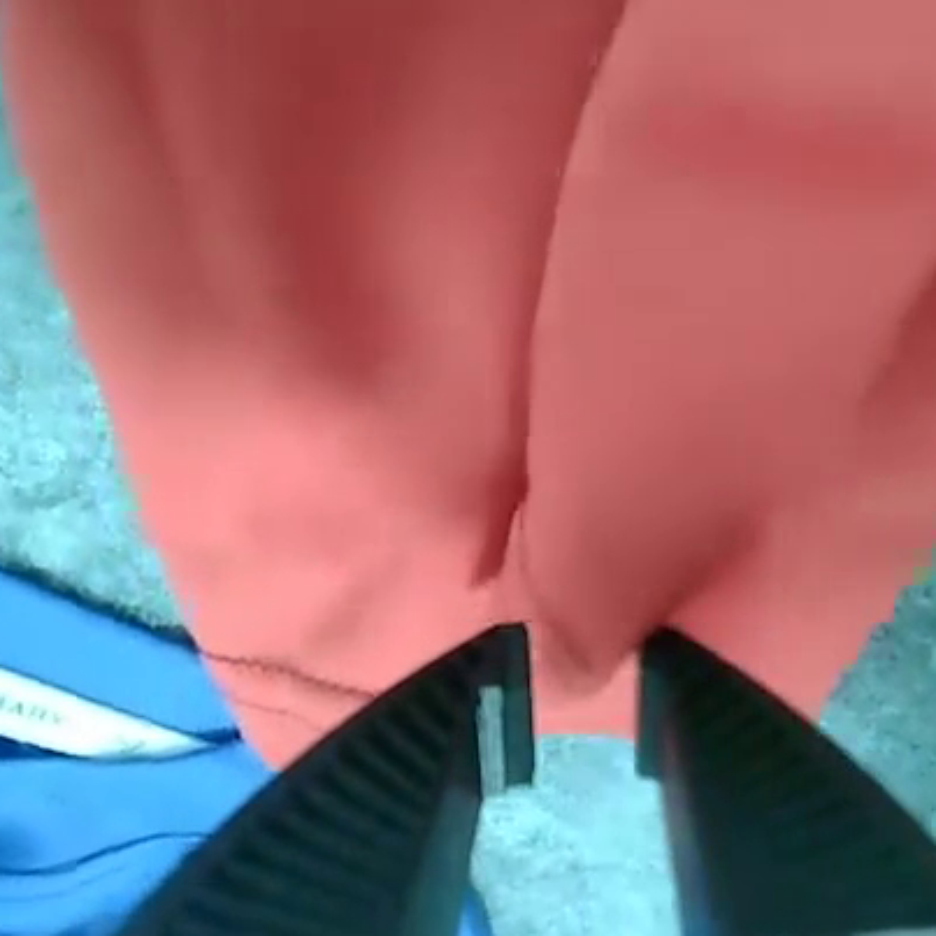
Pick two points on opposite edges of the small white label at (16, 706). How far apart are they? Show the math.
Real size ~ 1.0 cm
Edges: (5, 737), (27, 678)
Size in pixels = sqrt((27 - 5)**2 + (737 - 678)**2) = 63 px
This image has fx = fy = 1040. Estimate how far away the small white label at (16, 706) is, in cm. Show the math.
Distance from the camera = focal length * real size / size in pixels = 1040 * 1.0 / 63 = 16.5 cm
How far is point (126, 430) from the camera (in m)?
0.152
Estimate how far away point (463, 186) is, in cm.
13.6
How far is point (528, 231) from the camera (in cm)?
13.5
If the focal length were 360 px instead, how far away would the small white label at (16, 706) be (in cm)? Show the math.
Distance from the camera = focal length * real size / size in pixels = 360 * 1.0 / 63 = 5.7 cm
